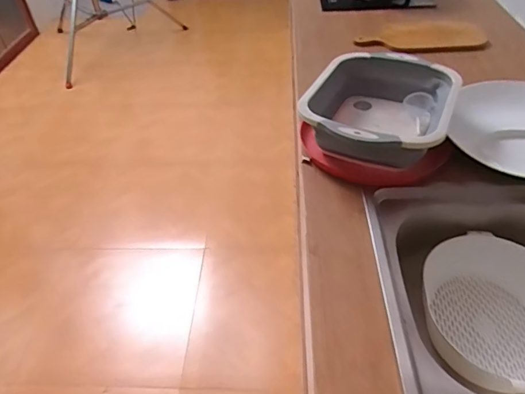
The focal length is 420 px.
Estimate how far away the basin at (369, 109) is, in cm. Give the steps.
Endpoints: (297, 107), (454, 107)
True size ~ 33.2 cm
Size in the image = 454 - 297 = 157 px
Distance = focal length * true size / size in the image = 420 * 33.2 / 157 = 88.8 cm
